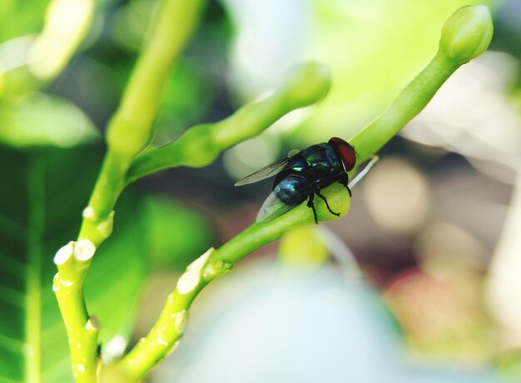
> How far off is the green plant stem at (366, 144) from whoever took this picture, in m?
~0.069 metres
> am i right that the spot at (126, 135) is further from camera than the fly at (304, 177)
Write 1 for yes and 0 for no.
0
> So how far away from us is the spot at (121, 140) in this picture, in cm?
~6.3 centimetres
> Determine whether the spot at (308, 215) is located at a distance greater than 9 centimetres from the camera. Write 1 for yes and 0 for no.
0
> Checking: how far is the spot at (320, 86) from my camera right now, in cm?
~6.7 centimetres
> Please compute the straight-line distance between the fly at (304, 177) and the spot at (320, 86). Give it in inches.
~0.7 inches
